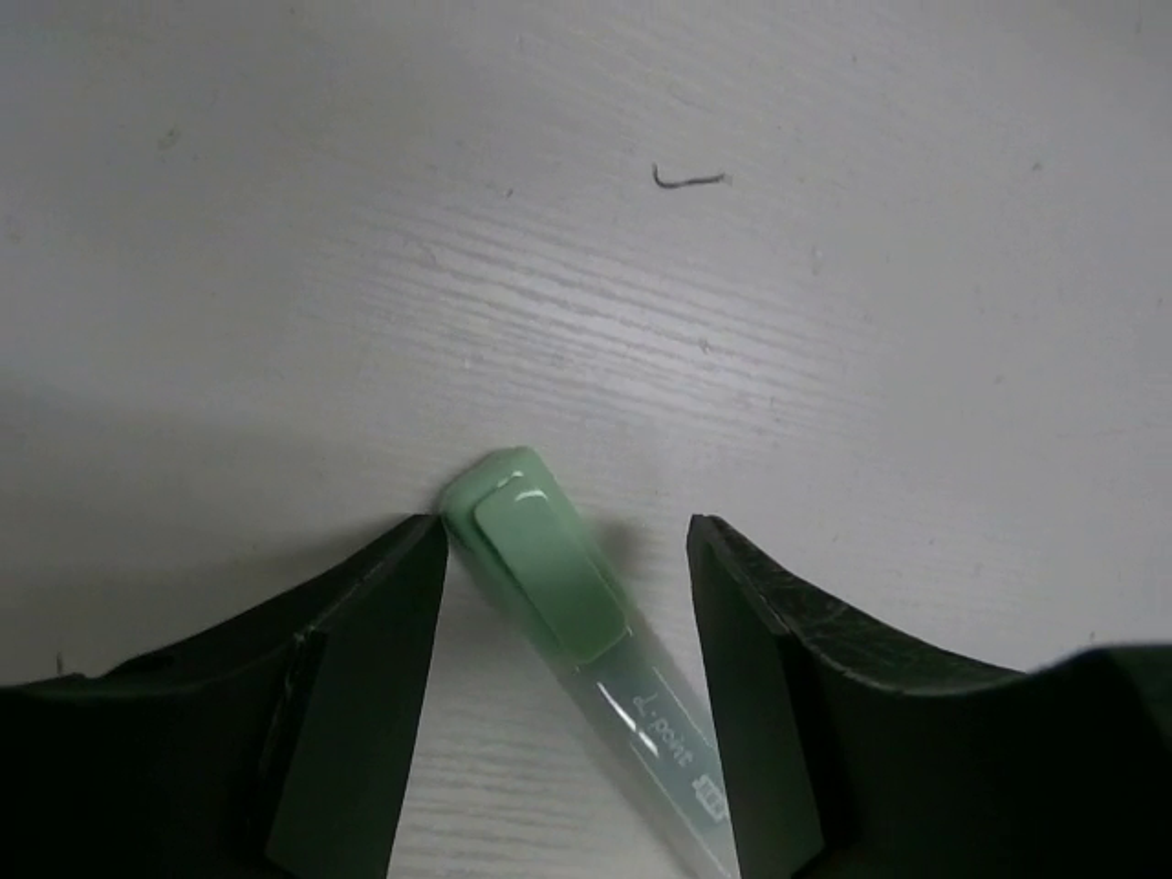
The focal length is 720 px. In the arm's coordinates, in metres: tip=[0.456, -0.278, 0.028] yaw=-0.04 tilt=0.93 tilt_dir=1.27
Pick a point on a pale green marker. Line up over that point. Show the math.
Pale green marker: pixel (544, 574)
Where the gripper would land: (562, 527)
Error right in the image ≈ -0.005 m
Error up in the image ≈ -0.008 m
Image right, in the arm's axes = (cos(yaw), sin(yaw)) = (cos(-0.04), sin(-0.04)) = (0.999, -0.040)
Image up, in the arm's axes = (-sin(yaw), cos(yaw)) = (0.040, 0.999)
Move = error right * image right + error up * image up = -0.005 * (0.999, -0.040) + (-0.008) * (0.040, 0.999) = (-0.005, -0.008) m
Target = tip + move = (0.456, -0.278) + (-0.005, -0.008) = (0.451, -0.286) m
Distance to move = sqrt((-0.005)^2 + (-0.008)^2) = 0.009 m
Lined up to begin with (within 0.02 m)? 0.009 < 0.02, so yes
